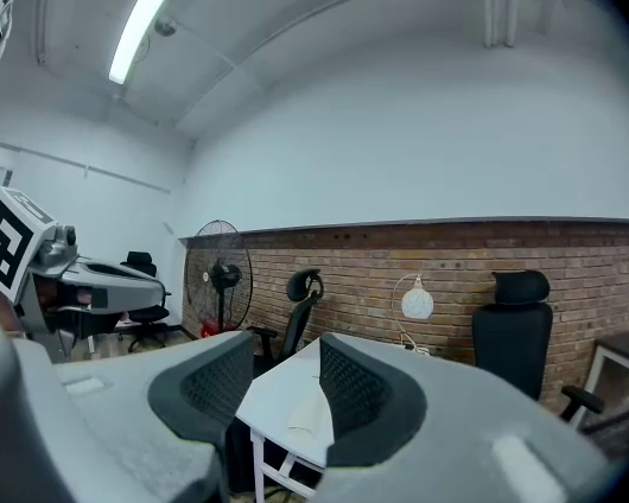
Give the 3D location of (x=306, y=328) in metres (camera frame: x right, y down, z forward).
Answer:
(-0.047, 0.551, 1.241)

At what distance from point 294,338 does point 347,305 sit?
474 millimetres

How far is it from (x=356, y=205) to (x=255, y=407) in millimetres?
1029

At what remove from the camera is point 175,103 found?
61.28 inches

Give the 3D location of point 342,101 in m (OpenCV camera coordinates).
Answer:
(0.239, -1.110, 1.111)

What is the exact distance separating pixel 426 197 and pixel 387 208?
21.2cm

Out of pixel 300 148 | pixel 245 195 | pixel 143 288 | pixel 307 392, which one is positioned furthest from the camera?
pixel 245 195

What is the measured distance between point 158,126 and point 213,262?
2.605 meters

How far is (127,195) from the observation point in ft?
5.120

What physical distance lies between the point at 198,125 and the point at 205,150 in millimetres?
467

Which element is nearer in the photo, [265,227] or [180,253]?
[265,227]

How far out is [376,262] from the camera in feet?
3.533

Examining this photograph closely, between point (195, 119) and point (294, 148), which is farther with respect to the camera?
point (195, 119)

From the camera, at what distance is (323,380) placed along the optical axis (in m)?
0.097

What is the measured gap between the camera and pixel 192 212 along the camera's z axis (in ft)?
6.628

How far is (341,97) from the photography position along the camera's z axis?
1.116m

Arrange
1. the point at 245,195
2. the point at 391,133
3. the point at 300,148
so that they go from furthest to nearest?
the point at 245,195, the point at 300,148, the point at 391,133

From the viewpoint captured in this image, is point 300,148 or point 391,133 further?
point 300,148

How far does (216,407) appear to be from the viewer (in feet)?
0.192

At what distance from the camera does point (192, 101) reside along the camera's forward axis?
1.613 metres

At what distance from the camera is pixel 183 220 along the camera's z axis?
215.6cm

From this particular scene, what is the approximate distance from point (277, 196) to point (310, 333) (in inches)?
41.37

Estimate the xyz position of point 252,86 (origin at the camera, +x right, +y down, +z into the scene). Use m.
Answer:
(-0.647, -1.889, 1.515)
